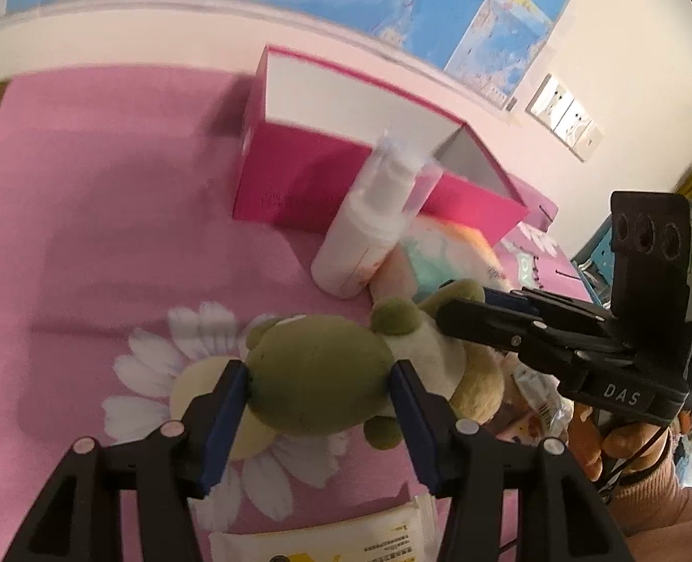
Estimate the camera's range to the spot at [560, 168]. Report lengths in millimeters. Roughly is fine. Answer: 529 millimeters
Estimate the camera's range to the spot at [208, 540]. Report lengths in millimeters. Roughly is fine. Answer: 103 millimeters
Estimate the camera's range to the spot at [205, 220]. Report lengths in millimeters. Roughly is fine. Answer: 224 millimeters
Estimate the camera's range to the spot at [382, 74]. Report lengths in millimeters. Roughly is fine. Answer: 352 millimeters
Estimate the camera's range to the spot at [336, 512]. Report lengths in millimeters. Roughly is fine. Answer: 140 millimeters
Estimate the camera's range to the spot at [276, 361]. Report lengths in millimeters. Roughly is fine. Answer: 115 millimeters
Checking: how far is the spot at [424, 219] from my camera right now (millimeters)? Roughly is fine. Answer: 249 millimeters
